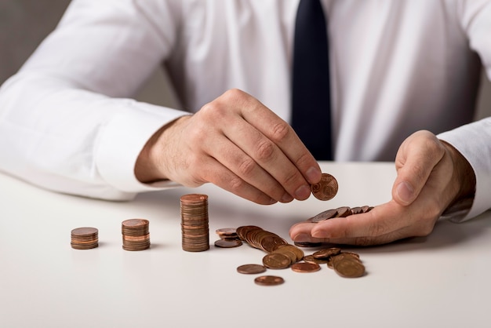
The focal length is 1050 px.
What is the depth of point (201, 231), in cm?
77.1
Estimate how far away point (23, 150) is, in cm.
99.4
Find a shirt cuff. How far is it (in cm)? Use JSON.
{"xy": [130, 143], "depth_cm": 89.3}
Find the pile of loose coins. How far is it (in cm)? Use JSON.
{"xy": [290, 256], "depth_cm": 74.0}
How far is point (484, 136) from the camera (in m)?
0.878
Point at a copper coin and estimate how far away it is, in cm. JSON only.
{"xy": [305, 267], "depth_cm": 72.8}
